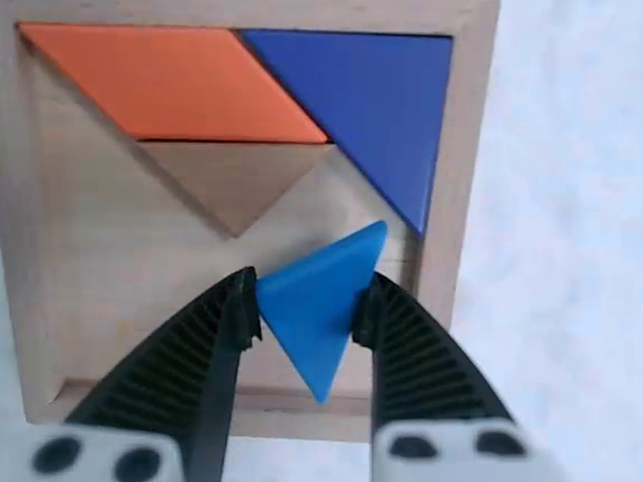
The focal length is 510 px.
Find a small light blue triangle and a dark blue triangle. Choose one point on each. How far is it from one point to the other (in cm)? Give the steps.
Small light blue triangle: at (318, 314), depth ≈ 12.6 cm
Dark blue triangle: at (380, 100), depth ≈ 12.1 cm
Gap across the image ≈ 5.4 cm
Depth gap = 12.6 − 12.1 = 0.5 cm
Total distance = √(gap across the image² + depth gap²) = √(5.4² + 0.5²) = 5.4 cm
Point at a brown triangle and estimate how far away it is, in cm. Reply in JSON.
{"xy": [234, 179], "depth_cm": 13.1}
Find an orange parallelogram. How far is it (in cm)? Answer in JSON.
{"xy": [172, 80], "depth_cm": 12.2}
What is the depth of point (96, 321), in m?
0.149
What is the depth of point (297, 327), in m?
0.127
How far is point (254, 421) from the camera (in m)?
0.153
